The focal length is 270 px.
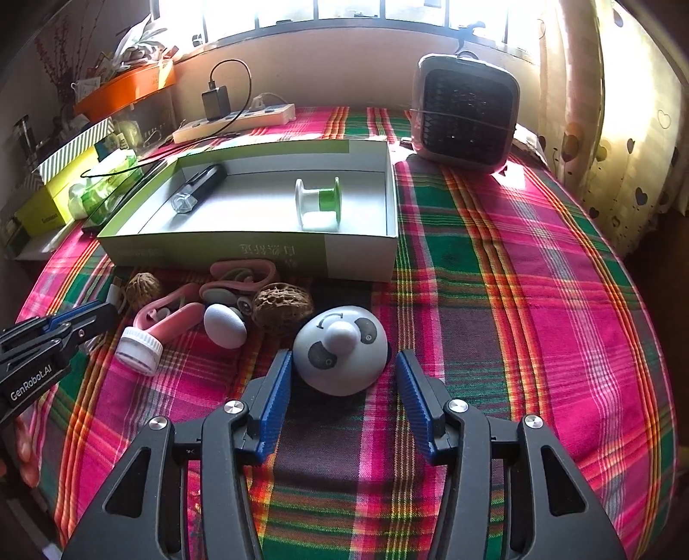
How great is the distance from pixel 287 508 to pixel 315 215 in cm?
19.1

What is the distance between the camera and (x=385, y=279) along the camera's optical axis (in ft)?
0.510

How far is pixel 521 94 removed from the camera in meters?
0.374

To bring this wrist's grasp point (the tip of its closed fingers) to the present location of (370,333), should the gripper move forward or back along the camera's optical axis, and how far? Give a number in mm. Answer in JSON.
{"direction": "back", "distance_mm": 18}

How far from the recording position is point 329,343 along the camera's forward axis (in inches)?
4.12

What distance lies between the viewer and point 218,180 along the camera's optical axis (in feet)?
0.786

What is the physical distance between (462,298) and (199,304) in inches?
6.09

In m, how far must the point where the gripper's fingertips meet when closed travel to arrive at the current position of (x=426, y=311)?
0.055

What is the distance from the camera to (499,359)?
12.3cm

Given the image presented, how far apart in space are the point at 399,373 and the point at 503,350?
6.6 centimetres

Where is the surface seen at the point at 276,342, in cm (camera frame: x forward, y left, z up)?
(13.5, 3.5, -2.8)

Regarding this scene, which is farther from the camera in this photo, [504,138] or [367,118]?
[367,118]

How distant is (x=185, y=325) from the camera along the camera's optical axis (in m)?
0.131

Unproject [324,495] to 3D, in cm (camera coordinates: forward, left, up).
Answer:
(8.7, 0.7, -8.6)

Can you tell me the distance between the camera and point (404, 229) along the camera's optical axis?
19.0 centimetres

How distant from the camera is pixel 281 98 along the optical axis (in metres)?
0.436

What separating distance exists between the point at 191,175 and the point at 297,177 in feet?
0.448

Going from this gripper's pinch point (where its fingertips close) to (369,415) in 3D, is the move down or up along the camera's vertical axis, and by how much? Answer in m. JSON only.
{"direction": "down", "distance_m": 0.020}

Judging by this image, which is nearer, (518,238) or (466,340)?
(466,340)

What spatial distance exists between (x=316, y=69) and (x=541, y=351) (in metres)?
0.617

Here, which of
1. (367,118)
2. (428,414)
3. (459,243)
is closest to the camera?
(428,414)

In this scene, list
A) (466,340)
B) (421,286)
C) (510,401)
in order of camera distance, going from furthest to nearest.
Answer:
(421,286) > (466,340) > (510,401)

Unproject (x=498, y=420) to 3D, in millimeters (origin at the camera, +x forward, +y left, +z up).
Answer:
(69, -52, -43)

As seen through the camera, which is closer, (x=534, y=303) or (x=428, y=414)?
(x=428, y=414)

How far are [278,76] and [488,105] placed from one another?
1.569 ft

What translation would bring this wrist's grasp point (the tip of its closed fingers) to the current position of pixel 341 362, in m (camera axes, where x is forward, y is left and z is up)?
(-0.024, 0.001, 0.007)

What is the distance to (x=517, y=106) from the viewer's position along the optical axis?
0.179 metres
